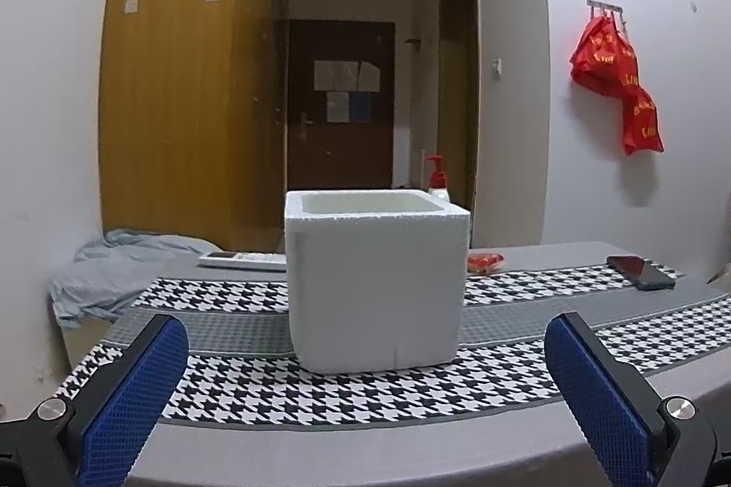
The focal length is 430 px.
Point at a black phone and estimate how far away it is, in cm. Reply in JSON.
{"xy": [644, 273], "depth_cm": 64.4}
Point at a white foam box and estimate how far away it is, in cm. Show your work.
Pixel: (375, 260)
Endpoints: (288, 282), (465, 280)
Apparent span = sqrt((465 - 288)**2 + (282 - 280)**2) = 177 px
Real span ~ 16.9 cm
Depth = focal length * real span / apparent span = 430 * 16.9 / 177 = 41.1 cm
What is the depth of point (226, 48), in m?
1.569
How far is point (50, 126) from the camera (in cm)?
118.5
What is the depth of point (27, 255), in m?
1.049
